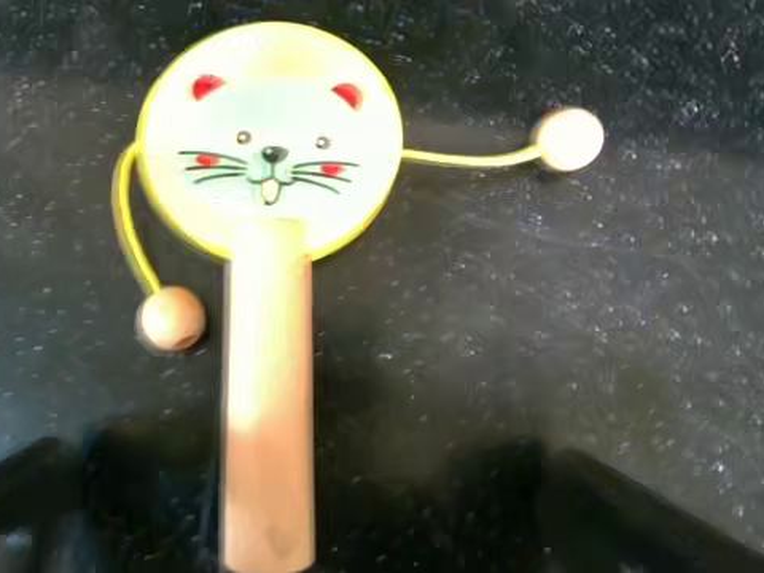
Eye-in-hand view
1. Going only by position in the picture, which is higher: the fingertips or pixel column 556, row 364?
pixel column 556, row 364
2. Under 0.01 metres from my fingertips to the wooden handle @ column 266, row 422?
nope
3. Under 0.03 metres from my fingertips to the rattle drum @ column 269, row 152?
nope
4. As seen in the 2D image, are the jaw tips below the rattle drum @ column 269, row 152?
yep
